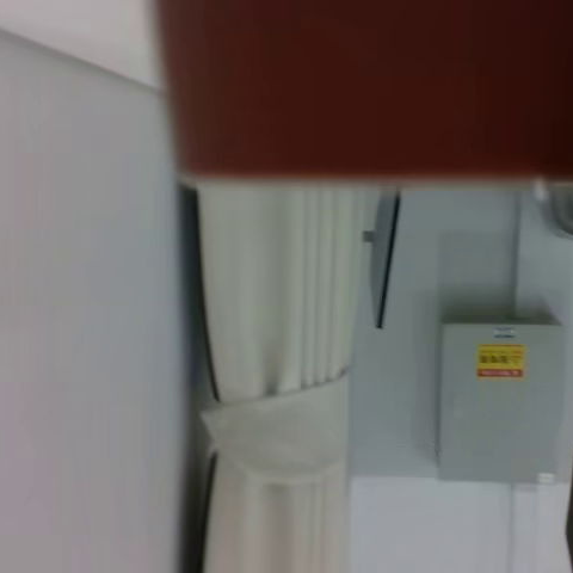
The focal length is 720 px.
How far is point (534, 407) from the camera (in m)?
2.895
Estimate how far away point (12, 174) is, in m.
0.431
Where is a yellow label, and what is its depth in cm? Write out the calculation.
Location: (500, 361)
Endpoints: (476, 361), (525, 361)
Size in the image = 525 - 476 = 49 px
Physical size: about 19.1 cm
Distance = focal length * physical size / size in the image = 720 * 19.1 / 49 = 280.7 cm
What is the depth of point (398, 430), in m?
3.000
